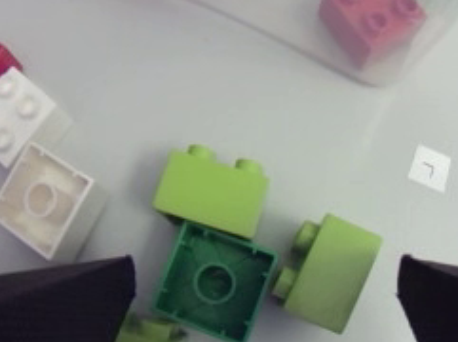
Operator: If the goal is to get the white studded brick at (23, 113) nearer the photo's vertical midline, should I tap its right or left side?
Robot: left
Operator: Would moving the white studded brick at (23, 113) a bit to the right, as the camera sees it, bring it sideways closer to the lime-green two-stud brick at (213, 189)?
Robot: yes
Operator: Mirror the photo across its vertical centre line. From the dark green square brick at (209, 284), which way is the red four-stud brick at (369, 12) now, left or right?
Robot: left
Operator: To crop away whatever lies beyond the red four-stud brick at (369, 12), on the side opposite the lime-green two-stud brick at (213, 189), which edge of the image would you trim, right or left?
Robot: right
